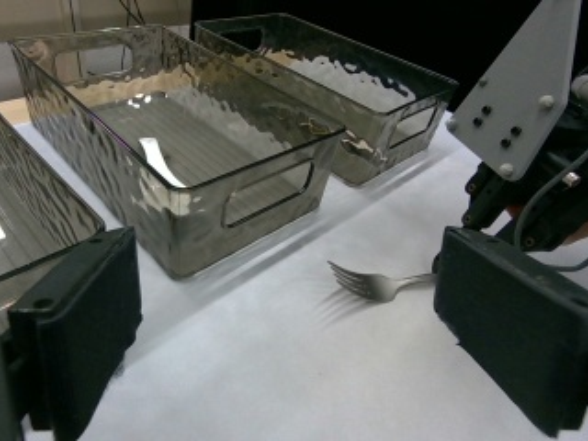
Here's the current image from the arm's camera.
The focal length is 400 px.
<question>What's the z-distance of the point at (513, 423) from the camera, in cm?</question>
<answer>23</answer>
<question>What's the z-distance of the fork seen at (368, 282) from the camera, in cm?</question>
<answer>29</answer>
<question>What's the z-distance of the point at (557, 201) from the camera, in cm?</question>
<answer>24</answer>
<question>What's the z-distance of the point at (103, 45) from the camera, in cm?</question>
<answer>38</answer>
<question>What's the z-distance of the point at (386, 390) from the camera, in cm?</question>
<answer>23</answer>
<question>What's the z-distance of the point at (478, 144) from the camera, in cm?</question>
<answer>24</answer>
